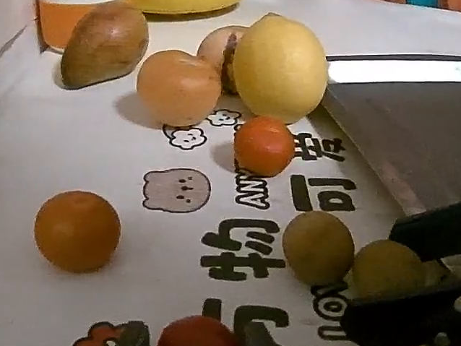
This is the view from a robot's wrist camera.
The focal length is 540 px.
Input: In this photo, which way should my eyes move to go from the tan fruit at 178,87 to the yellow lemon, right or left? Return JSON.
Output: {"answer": "right"}
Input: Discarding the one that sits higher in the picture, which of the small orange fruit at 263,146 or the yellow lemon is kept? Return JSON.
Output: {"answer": "the small orange fruit"}
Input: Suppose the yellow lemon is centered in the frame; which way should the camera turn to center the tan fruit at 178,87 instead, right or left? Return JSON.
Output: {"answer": "left"}
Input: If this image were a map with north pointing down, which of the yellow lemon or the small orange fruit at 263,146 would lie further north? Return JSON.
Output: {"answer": "the small orange fruit"}
